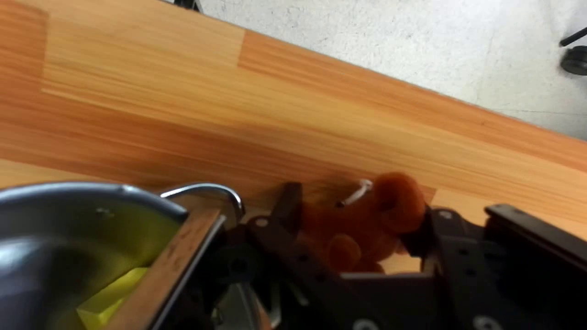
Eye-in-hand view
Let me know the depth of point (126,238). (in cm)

Somewhere near 13.4 centimeters.

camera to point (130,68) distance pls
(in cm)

Around 13.5 centimeters.

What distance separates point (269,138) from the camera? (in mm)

154 millimeters.

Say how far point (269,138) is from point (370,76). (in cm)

They're about 5.4 centimeters apart.

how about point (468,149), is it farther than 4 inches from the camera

yes

